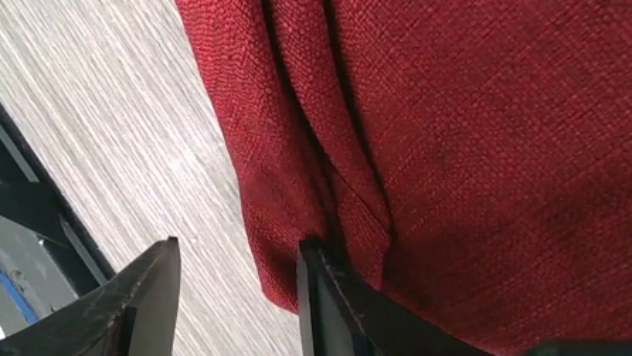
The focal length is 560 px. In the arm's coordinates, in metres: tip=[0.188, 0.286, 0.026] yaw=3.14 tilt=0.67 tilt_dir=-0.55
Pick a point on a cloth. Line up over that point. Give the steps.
Cloth: pixel (444, 39)
Going straight down, the gripper lands at: (252, 243)
Offset right in the image: about 0.040 m
Offset up in the image: about 0.063 m
Image right, in the arm's axes = (cos(yaw), sin(yaw)) = (cos(3.14), sin(3.14)) = (-1.000, 0.002)
Image up, in the arm's axes = (-sin(yaw), cos(yaw)) = (-0.002, -1.000)
Move = offset right * image right + offset up * image up = 0.040 * (-1.000, 0.002) + 0.063 * (-0.002, -1.000) = (-0.040, -0.063) m
Target = tip + move = (0.188, 0.286) + (-0.040, -0.063) = (0.148, 0.223) m
Distance to move = sqrt((-0.040)^2 + (-0.063)^2) = 0.075 m
Already lined up (within 0.02 m)? 0.075 >= 0.02, so no
